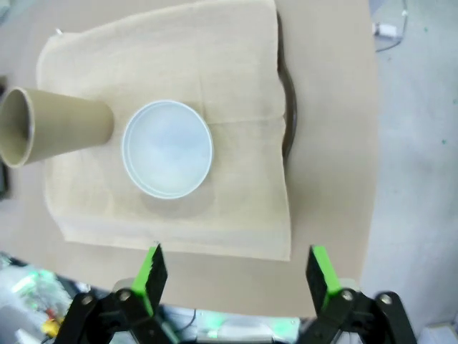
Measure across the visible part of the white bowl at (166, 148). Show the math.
True size: about 11.4 cm
Opposite edges: (167, 100), (167, 198)
Size in the image = 198 - 100 = 98 px
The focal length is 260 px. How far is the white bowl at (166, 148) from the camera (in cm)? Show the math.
Depth = focal length * true size / size in the image = 260 * 11.4 / 98 = 30.2 cm
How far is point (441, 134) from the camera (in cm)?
101.7
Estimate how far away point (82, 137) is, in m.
0.284
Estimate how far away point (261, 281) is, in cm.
35.9
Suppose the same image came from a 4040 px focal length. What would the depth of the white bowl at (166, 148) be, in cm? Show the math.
Depth = focal length * true size / size in the image = 4040 * 11.4 / 98 = 470.0 cm
